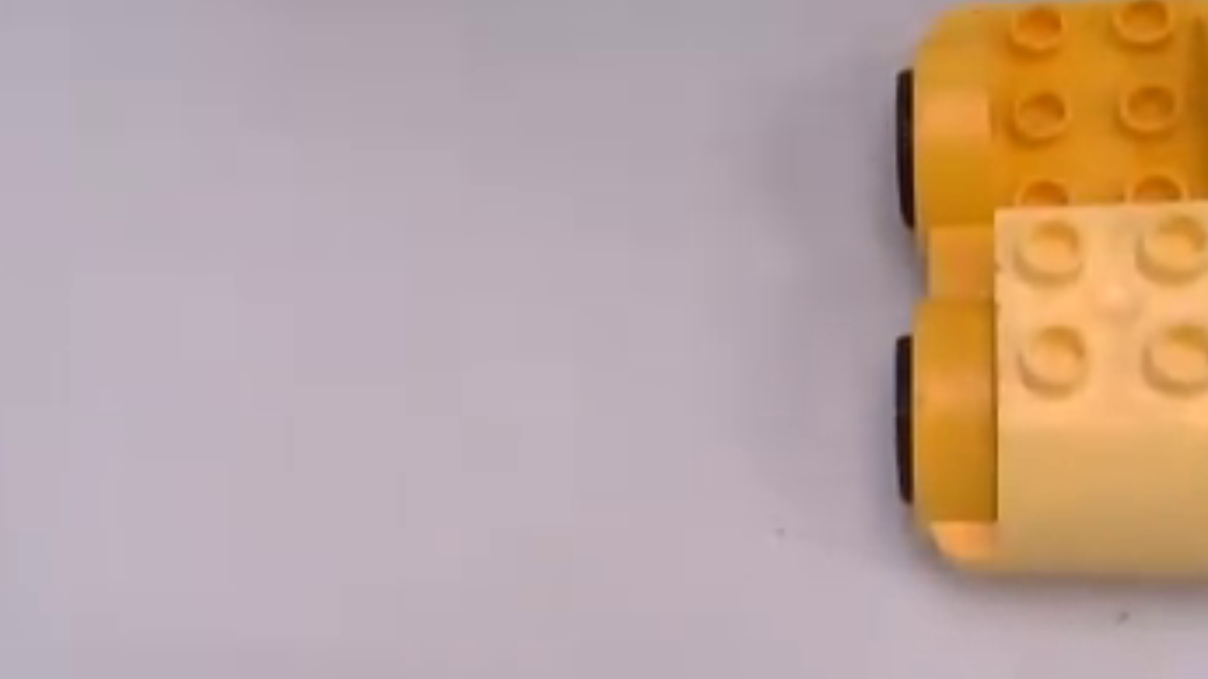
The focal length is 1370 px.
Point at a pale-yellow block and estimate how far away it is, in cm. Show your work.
Pixel: (1122, 376)
Endpoints: (1117, 206), (1126, 570)
Size in pixels = sqrt((1126 - 1117)**2 + (570 - 206)**2) = 364 px
Actual size ~ 5.1 cm
Depth = focal length * actual size / size in pixels = 1370 * 5.1 / 364 = 19.2 cm
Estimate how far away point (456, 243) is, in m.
0.265
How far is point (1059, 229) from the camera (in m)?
0.189
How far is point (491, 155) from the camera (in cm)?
26.9
